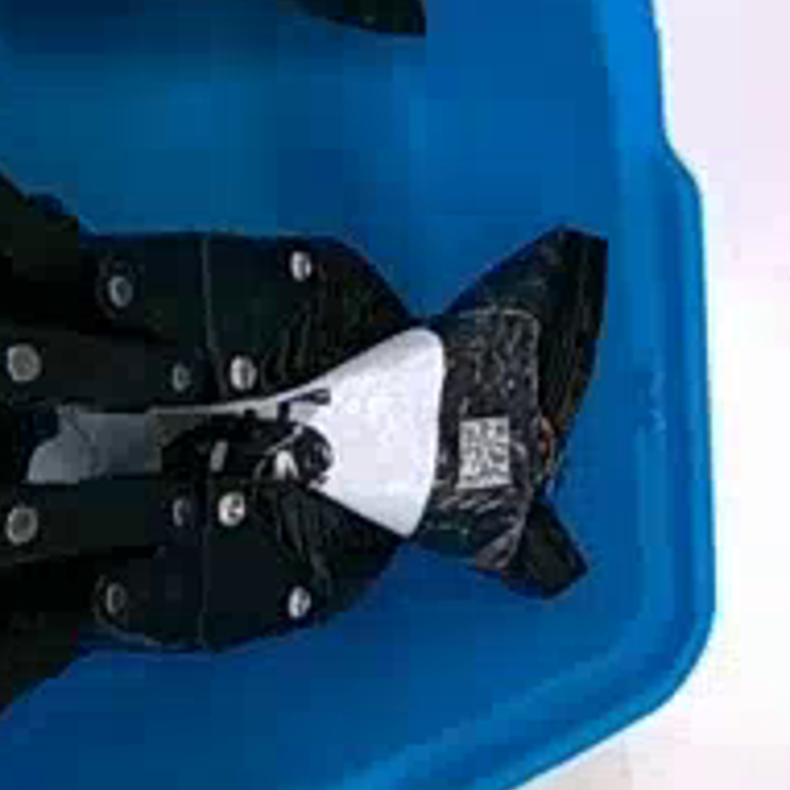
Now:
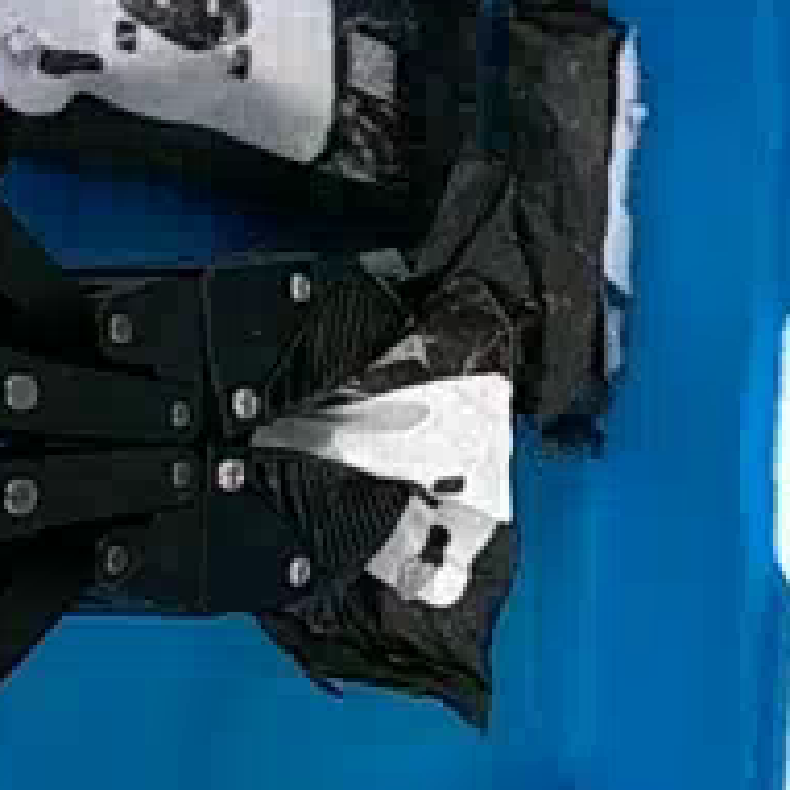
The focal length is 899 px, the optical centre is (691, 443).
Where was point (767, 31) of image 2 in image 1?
out of view
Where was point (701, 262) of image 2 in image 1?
out of view
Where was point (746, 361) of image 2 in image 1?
out of view
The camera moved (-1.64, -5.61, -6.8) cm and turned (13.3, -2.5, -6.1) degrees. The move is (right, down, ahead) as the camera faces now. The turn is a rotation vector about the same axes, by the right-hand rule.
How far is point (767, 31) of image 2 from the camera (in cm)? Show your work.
Same point in image 1: out of view, so can't triangulate
Depth ~ 26.2 cm
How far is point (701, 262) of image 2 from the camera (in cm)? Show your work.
Same point in image 1: out of view, so can't triangulate
Depth ~ 27.8 cm
